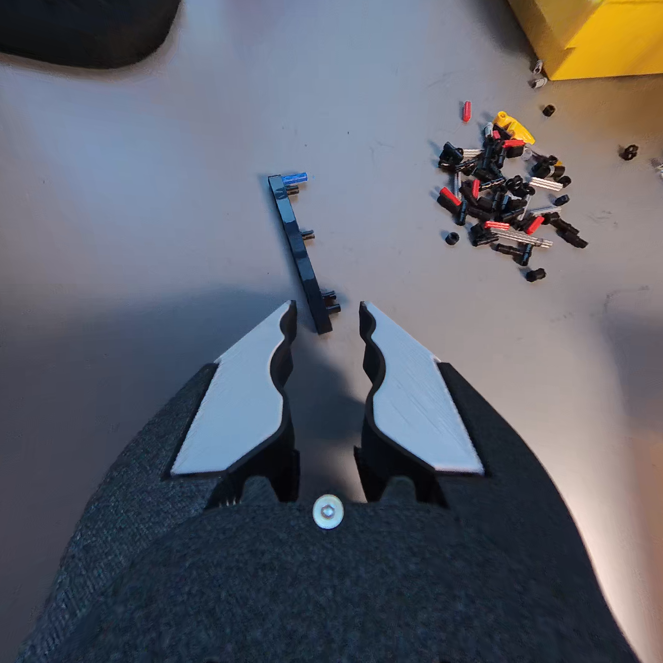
- how much farther the spot at pixel (417, 30) is than the spot at pixel (249, 251) (cm): 6.5
- how much farther the spot at pixel (606, 28) is than the spot at pixel (3, 380) (cm): 6.3
- how much farther the spot at pixel (304, 111) is than the spot at pixel (3, 547) (cm): 7.7
- the spot at pixel (132, 430) depth from viewpoint (cm): 13.3
